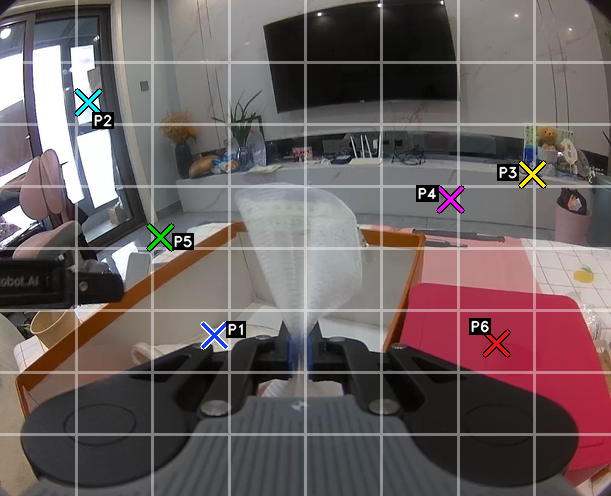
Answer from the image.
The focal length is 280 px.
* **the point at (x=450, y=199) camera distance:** 5 feet
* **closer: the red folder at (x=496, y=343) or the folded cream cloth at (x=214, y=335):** the red folder
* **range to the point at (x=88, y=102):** 7 feet
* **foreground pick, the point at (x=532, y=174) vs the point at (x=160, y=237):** the point at (x=532, y=174)
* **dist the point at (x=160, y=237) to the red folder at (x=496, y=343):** 7 feet
